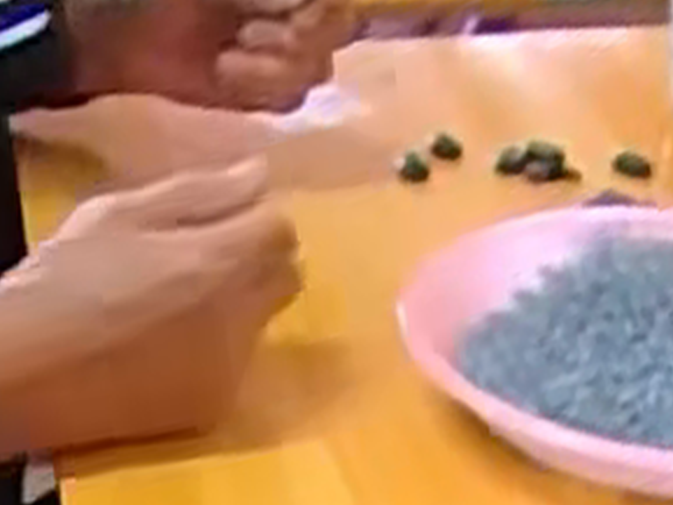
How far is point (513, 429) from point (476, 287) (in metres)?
0.127

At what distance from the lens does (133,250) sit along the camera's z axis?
2.017ft

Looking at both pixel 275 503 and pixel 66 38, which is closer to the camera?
pixel 275 503

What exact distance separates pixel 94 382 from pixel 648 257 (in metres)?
0.233

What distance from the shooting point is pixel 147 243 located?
61.9cm

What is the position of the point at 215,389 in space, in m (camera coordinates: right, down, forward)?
(-0.043, 0.049, 0.636)

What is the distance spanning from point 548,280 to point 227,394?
15.3 centimetres

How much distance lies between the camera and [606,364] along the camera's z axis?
675mm

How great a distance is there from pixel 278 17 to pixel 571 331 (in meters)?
0.211

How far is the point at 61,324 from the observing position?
615 millimetres

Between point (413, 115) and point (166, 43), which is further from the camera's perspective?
point (413, 115)

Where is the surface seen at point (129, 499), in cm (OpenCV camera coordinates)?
(-6.9, 8.2, 60.2)

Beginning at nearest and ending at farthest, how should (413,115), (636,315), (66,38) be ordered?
(636,315)
(66,38)
(413,115)

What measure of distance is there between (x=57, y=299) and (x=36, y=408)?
1.52 inches

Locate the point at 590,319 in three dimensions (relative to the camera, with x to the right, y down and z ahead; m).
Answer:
(0.099, 0.026, 0.698)

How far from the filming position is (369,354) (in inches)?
27.59

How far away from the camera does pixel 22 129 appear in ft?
2.979

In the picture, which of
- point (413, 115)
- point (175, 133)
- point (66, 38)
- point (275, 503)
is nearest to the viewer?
point (275, 503)

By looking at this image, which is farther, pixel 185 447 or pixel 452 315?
pixel 452 315

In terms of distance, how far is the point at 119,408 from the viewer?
2.063ft

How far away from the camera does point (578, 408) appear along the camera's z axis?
645 mm

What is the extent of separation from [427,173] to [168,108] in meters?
0.130

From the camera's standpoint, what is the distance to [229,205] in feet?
2.105
